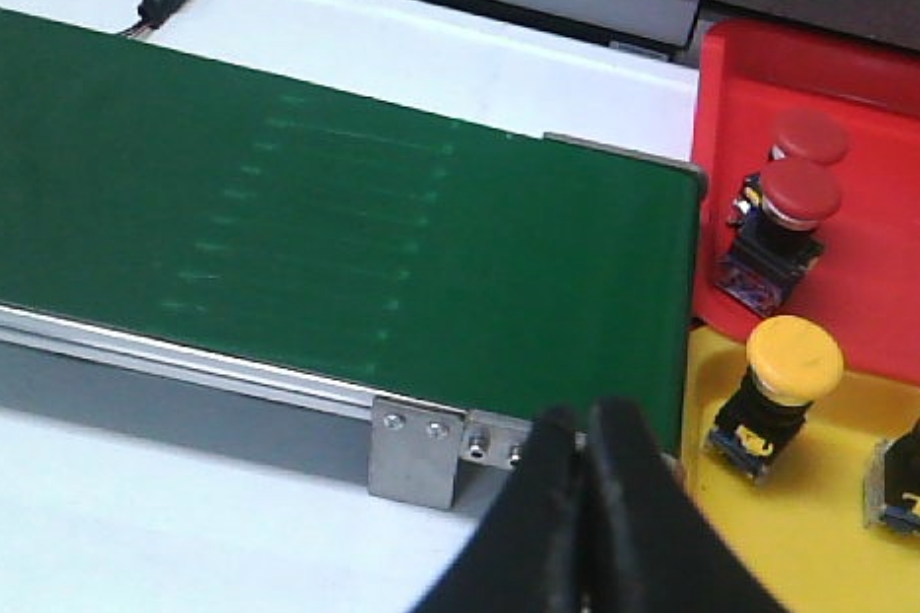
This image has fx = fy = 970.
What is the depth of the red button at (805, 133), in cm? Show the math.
Physical size: about 3.6 cm
Endpoints: (775, 126), (848, 144)
Size in pixels = sqrt((848 - 775)^2 + (144 - 126)^2) = 75 px
Distance from the camera = focal length * physical size / size in pixels = 970 * 3.6 / 75 = 46.6 cm
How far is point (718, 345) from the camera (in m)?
0.432
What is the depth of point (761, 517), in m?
0.409
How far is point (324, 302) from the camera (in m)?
0.361
